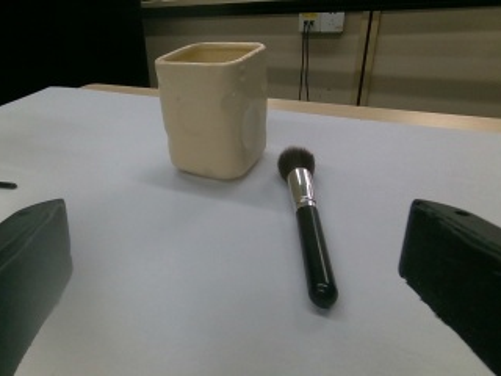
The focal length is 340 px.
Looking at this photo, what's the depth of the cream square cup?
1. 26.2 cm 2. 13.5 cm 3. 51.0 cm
1.
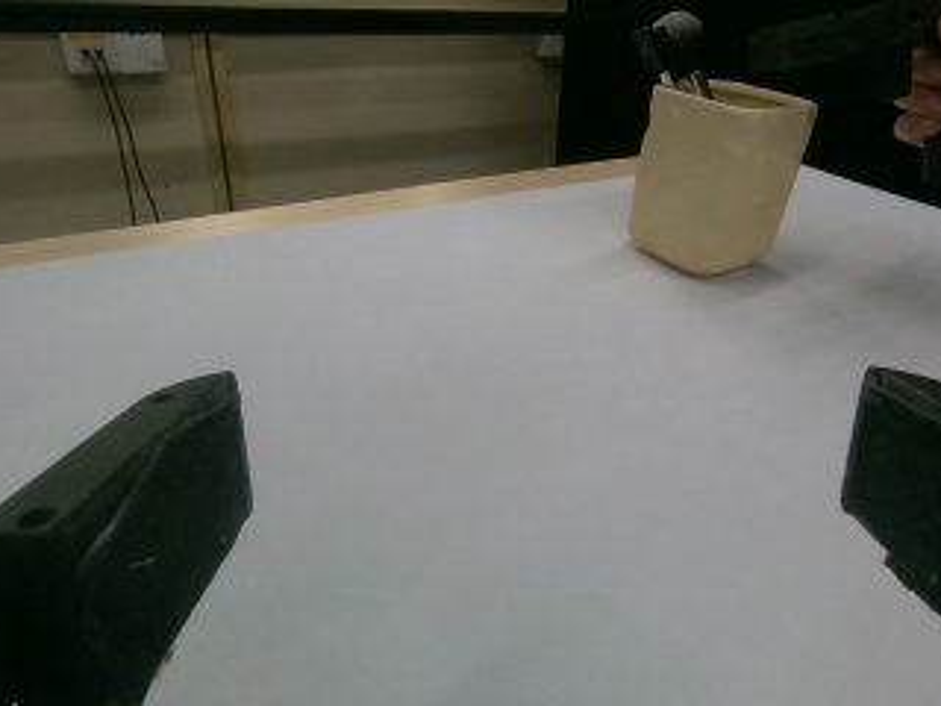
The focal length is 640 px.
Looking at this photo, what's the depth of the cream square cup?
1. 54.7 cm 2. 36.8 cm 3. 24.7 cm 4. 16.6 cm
2.
